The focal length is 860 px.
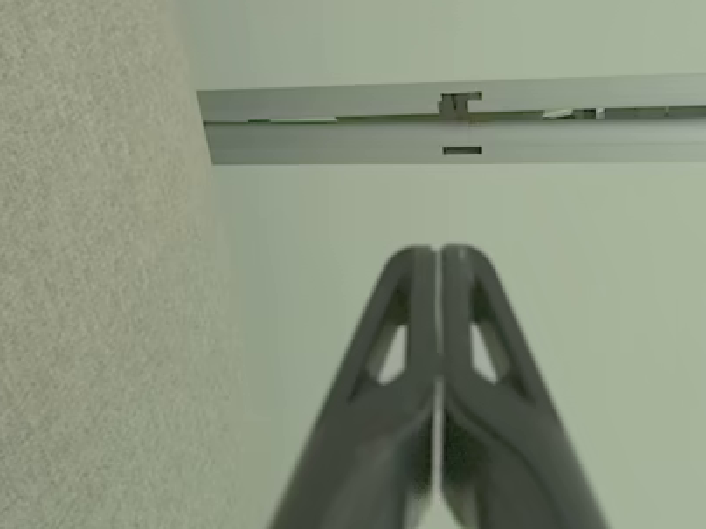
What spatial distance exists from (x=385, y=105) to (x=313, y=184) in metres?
0.104

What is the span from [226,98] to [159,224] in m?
0.396

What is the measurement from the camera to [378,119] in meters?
0.744

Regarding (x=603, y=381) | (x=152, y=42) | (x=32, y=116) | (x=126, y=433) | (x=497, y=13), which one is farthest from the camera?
(x=603, y=381)

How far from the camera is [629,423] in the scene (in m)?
0.894

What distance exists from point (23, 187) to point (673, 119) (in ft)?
1.918

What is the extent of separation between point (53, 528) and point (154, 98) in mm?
178

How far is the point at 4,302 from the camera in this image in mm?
261

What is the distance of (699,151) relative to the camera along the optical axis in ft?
2.340

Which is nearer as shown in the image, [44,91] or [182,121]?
[44,91]

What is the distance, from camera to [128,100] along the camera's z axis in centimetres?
34.3

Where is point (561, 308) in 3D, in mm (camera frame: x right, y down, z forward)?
(206, 42, 823)

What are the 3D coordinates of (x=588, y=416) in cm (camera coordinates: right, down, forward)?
(25.1, 16.0, 89.3)

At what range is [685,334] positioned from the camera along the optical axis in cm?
82.1

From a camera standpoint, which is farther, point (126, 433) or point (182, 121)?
point (182, 121)

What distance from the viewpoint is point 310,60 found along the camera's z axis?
0.715 m

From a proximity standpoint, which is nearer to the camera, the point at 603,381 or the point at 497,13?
the point at 497,13

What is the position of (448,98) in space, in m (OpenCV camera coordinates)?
(0.084, -0.144, 0.725)

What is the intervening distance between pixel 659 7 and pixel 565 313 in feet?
1.019

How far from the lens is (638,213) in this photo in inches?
29.74

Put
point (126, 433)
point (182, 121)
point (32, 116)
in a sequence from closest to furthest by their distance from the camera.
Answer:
point (32, 116) → point (126, 433) → point (182, 121)

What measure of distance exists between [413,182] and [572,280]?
18.3 cm

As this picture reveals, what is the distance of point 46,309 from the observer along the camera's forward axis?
0.283m
